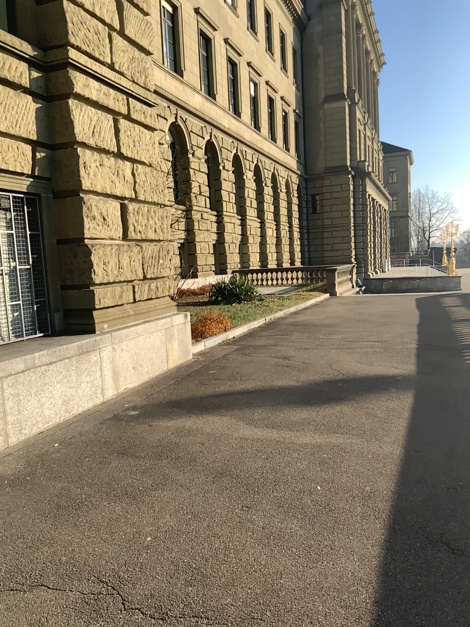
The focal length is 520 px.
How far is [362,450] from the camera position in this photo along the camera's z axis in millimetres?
3992

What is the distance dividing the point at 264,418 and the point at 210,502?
155cm

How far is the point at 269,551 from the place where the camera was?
8.86 ft

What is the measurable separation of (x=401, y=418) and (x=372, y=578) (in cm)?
236

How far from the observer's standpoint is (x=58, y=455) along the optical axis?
156 inches

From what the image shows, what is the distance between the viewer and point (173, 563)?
2.60 metres

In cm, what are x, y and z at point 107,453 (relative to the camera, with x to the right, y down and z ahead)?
(-97, 113, 400)

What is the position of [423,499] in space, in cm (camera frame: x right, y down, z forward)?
(118, 120, 324)

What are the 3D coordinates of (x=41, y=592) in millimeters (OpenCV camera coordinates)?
(-888, 1321, 2404)

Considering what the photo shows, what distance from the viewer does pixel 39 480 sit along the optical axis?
356cm

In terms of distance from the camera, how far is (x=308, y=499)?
3246 mm

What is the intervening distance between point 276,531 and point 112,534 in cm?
91

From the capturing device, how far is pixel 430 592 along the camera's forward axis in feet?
7.79

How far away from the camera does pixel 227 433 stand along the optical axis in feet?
14.3

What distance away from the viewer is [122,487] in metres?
3.43
